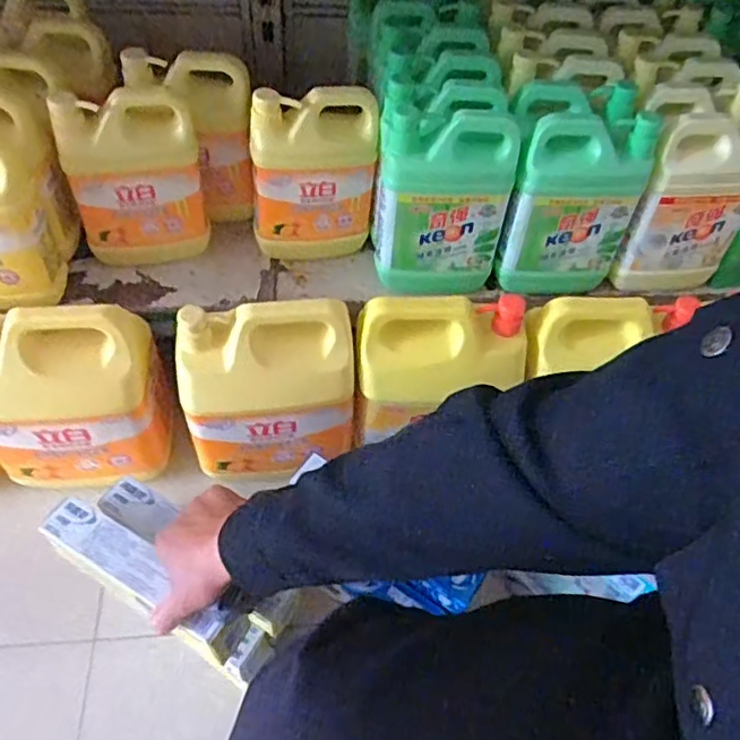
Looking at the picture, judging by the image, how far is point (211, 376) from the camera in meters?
0.716

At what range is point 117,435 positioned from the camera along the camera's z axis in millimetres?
765

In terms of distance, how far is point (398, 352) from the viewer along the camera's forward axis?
733mm

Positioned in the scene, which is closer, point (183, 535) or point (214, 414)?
point (183, 535)

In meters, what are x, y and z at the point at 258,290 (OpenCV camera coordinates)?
(-0.140, -0.101, 0.847)

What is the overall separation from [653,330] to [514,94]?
1.027 ft

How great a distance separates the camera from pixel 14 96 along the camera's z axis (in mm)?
708

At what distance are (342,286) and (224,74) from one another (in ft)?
0.935

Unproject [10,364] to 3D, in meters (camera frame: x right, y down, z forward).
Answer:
(-0.360, -0.006, 0.684)

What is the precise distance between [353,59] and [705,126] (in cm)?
47.5

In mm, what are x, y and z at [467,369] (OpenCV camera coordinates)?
(108, -1, 738)

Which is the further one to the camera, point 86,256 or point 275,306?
point 86,256

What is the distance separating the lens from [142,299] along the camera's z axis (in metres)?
0.829

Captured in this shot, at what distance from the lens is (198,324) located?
0.701 metres

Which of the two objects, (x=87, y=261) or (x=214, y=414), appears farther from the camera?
(x=87, y=261)

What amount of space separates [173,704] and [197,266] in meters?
0.510

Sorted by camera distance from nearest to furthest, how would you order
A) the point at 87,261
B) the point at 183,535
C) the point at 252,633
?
the point at 183,535 < the point at 252,633 < the point at 87,261

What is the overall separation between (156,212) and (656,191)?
58.1 centimetres

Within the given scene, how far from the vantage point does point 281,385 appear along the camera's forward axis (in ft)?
2.393

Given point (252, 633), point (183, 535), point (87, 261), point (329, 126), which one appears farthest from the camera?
point (87, 261)

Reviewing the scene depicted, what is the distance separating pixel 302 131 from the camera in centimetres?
73.8

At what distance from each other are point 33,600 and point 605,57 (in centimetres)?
93.2

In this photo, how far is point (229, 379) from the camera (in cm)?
71.9
